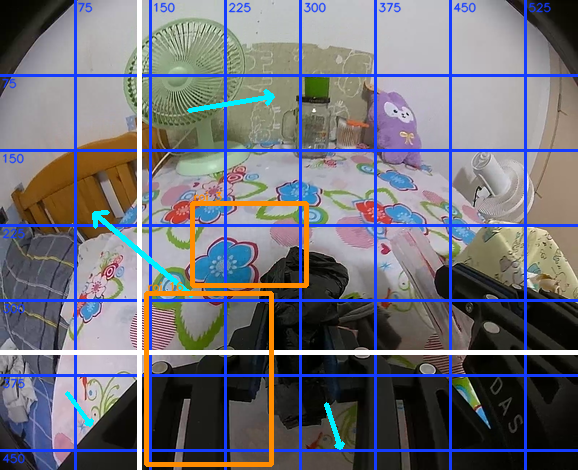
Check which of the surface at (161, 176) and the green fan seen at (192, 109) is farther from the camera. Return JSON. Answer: {"result": "surface at (161, 176)"}
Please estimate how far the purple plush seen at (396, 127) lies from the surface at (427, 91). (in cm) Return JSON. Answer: {"result_cm": 24.5}
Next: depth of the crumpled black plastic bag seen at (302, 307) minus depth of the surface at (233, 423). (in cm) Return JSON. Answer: {"result_cm": -3.0}
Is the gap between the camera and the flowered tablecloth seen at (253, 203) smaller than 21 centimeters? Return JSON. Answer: {"result": false}
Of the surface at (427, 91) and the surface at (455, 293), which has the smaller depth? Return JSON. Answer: {"result": "surface at (455, 293)"}
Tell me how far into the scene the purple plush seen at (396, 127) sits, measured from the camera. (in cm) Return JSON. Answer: {"result_cm": 42.9}
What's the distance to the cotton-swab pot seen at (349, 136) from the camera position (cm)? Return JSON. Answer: {"result_cm": 48.2}
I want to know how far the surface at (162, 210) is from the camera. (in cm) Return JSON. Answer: {"result_cm": 31.9}
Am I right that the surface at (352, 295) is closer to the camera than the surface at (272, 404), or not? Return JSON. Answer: {"result": false}
